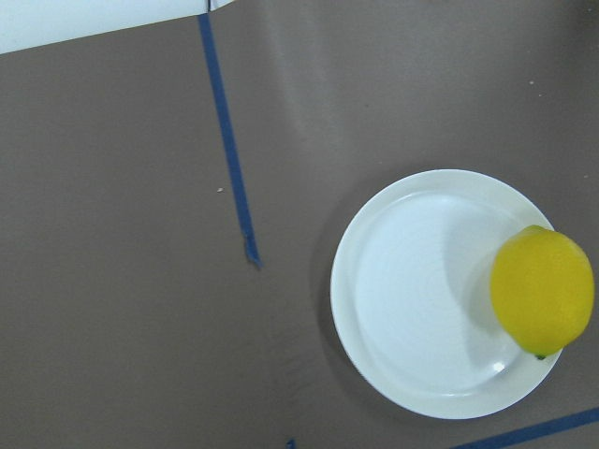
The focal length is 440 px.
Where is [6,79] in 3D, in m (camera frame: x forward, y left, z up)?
(0.367, 0.249, 0.125)

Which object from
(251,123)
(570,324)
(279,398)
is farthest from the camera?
(251,123)

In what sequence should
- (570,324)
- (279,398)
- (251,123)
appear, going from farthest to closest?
(251,123), (279,398), (570,324)

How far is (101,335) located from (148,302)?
43 millimetres

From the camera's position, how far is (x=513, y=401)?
0.331 m

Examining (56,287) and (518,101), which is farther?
(518,101)

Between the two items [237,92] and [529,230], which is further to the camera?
[237,92]

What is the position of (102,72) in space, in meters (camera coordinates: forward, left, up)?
(0.371, 0.168, 0.132)

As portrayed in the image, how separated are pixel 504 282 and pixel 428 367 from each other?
3.42 inches

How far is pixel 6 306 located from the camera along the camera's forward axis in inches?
13.32

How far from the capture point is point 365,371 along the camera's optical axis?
33.1cm

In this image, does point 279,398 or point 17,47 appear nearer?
point 279,398

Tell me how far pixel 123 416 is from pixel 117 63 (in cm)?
28.8

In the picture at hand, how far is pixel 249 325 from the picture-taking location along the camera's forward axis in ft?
1.121

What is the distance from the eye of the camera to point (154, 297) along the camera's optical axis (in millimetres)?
343

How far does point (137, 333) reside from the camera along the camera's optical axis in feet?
1.110

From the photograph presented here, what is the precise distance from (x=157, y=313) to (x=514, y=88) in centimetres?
35.6

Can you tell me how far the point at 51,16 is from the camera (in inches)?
14.88

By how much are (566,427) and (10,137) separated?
50.3 cm

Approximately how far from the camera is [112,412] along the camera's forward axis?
1.077ft

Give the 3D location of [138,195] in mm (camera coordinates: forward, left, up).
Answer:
(355, 132, 25)

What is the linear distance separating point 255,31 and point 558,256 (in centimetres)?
30.2

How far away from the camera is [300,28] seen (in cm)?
38.3
